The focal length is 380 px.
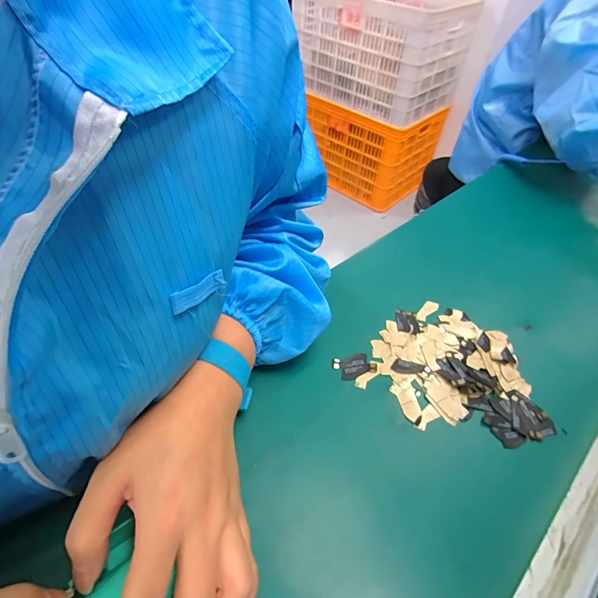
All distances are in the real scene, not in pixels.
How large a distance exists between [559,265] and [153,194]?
60.3cm

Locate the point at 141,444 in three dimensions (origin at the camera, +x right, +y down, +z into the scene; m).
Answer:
(-0.094, 0.087, 0.227)

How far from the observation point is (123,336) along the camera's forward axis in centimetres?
20.2

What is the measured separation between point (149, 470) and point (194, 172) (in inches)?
6.70

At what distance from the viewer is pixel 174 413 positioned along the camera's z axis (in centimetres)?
24.1

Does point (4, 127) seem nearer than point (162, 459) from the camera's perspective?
Yes

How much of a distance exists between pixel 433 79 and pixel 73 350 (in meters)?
1.690

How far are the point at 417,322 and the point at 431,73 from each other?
1.426 metres

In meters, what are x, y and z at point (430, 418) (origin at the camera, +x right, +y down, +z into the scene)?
(0.116, 0.106, 0.335)

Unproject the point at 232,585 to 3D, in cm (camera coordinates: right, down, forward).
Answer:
(-3.6, 15.5, 20.7)

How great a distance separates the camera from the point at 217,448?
0.247 m

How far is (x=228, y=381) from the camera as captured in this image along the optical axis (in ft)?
0.901

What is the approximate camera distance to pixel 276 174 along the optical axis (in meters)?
0.293

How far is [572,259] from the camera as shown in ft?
1.834

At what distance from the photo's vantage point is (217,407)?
0.258 m

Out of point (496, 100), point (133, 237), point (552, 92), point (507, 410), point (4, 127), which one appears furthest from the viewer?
point (496, 100)

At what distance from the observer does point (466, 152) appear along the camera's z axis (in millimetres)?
872

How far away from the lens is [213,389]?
0.862ft

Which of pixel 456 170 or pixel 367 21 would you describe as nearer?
pixel 456 170

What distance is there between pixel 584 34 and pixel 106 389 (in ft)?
2.657

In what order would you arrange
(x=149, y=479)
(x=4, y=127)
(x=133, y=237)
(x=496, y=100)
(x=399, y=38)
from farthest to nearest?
(x=399, y=38), (x=496, y=100), (x=149, y=479), (x=133, y=237), (x=4, y=127)

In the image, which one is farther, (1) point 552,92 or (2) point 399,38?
(2) point 399,38

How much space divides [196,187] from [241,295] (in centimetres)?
11.0
